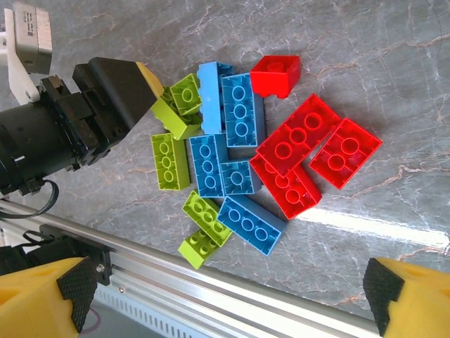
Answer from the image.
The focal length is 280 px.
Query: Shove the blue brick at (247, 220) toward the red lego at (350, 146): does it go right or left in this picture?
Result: right
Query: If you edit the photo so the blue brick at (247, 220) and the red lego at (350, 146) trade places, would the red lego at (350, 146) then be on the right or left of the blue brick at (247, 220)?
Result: left
